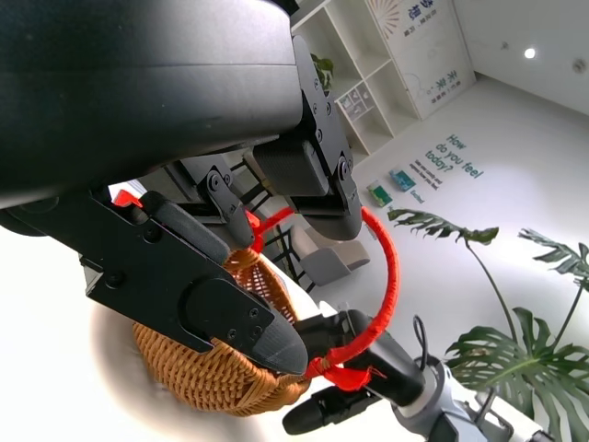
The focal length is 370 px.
- d(the basket at (x=198, y=373), the point at (x=382, y=28)): 3.79 meters
- the basket at (x=198, y=373) vs the point at (x=213, y=333) nearer: the point at (x=213, y=333)
- camera depth of the point at (x=553, y=42): 2.73 meters
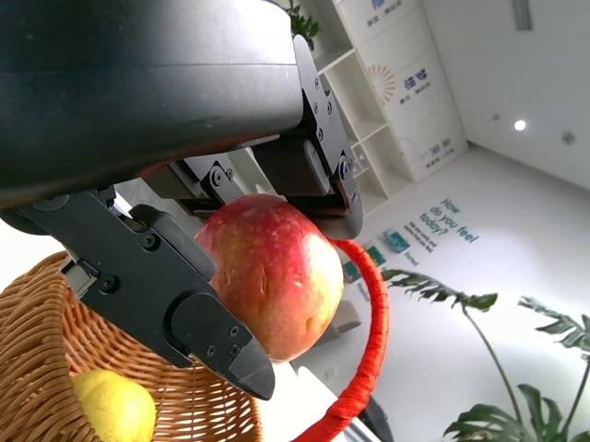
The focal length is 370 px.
- d(the yellow-green fruit at (x=112, y=409), the red-and-yellow apple at (x=270, y=273)): 0.12 meters
- the point at (x=504, y=65) vs the yellow-green fruit at (x=112, y=409) nearer: the yellow-green fruit at (x=112, y=409)
- camera depth of the red-and-yellow apple at (x=270, y=273): 0.13 meters
